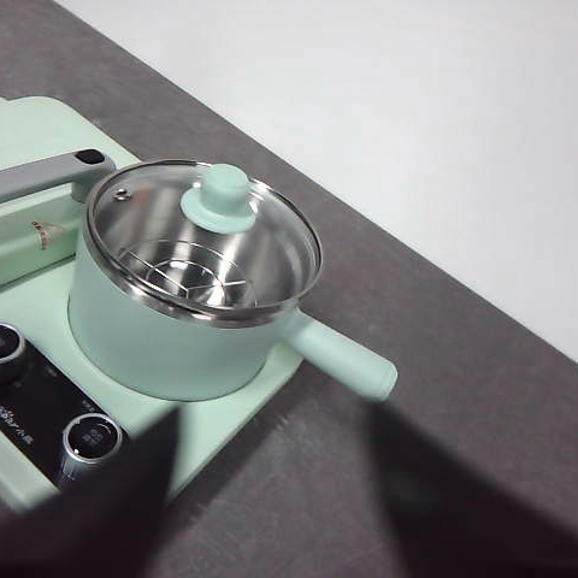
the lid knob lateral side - Left.
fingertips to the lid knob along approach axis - 9 inches.
